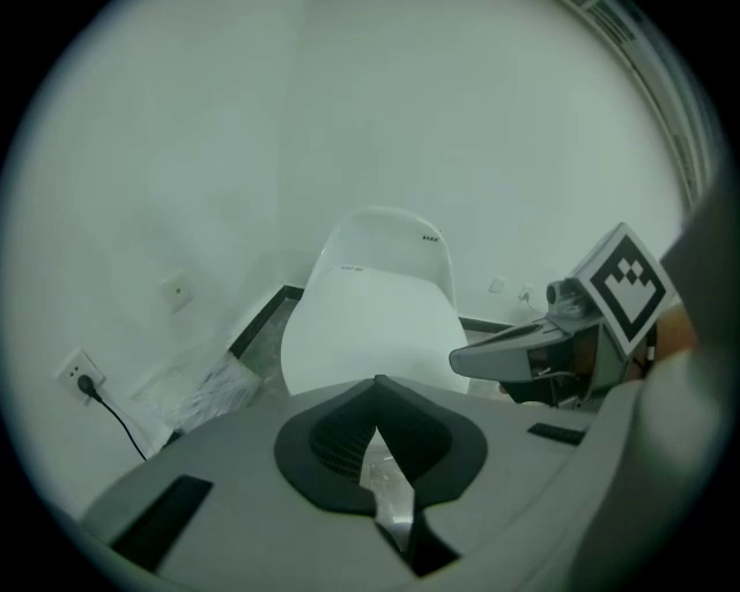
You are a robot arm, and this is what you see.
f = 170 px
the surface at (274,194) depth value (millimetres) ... 675
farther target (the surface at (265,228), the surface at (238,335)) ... surface at (265,228)
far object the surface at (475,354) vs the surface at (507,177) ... surface at (507,177)
